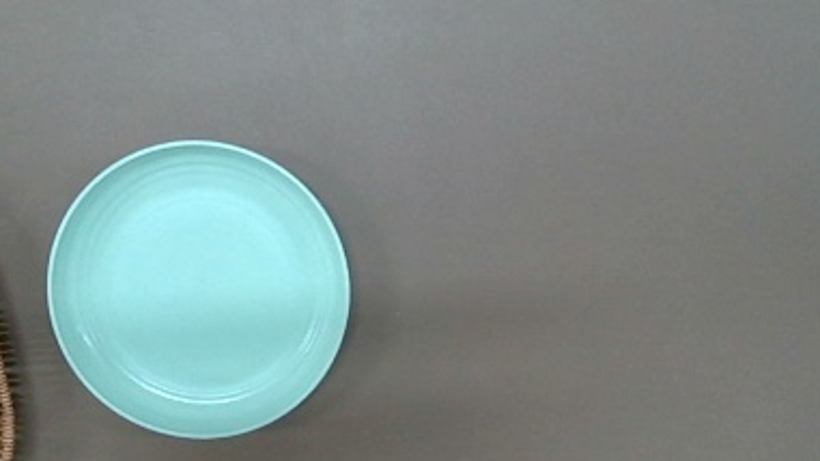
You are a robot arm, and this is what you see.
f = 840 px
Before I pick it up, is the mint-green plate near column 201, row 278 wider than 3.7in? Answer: Yes.
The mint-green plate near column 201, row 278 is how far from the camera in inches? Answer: 22.2
